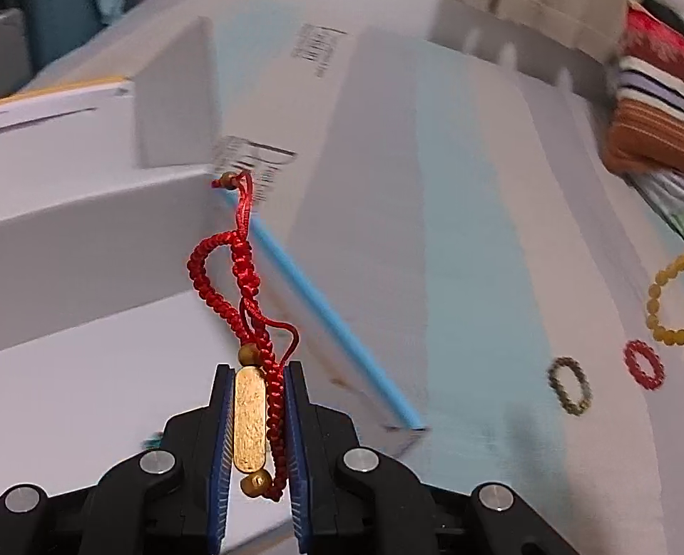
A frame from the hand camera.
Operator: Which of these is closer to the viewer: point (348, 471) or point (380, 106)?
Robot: Point (348, 471)
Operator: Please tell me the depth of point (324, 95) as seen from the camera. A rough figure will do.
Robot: About 29 inches
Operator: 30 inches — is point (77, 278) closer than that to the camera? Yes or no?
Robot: Yes
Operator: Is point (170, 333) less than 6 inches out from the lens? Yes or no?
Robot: No
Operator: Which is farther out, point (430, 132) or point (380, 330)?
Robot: Point (430, 132)
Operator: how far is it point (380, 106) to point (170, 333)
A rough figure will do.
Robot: About 23 inches
